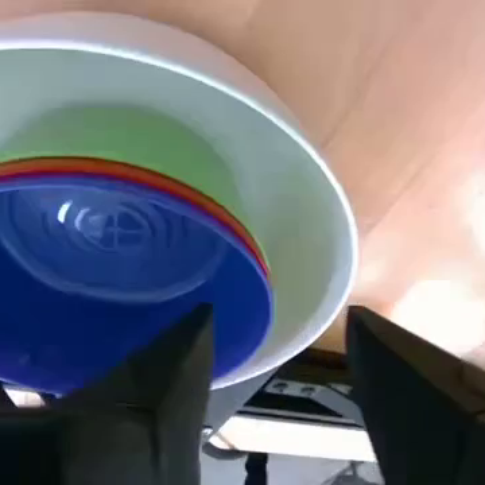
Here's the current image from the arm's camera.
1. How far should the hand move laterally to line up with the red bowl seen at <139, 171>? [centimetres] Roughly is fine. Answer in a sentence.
The left/right gap between the gripper fingers and the red bowl seen at <139, 171> measures 4 cm to the left.
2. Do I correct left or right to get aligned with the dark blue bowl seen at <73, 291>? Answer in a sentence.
Measured against the claw, the dark blue bowl seen at <73, 291> lies left.
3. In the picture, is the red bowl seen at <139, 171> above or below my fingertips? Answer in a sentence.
In the picture, the red bowl seen at <139, 171> is above the fingertips.
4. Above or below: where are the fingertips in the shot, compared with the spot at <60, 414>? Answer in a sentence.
The fingertips appear above the spot at <60, 414> in the shot.
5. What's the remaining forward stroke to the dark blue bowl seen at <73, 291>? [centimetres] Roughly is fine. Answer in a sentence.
Along the gripper's pointing direction, the dark blue bowl seen at <73, 291> lies ahead of the fingertips by 6 cm.
